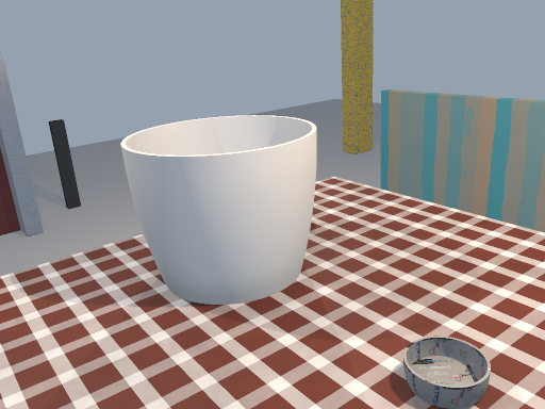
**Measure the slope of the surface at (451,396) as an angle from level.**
83 deg.

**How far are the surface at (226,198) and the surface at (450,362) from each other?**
24.7 centimetres.

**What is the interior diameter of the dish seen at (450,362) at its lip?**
6.1 centimetres.

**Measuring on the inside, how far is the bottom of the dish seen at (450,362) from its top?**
1.7 centimetres.

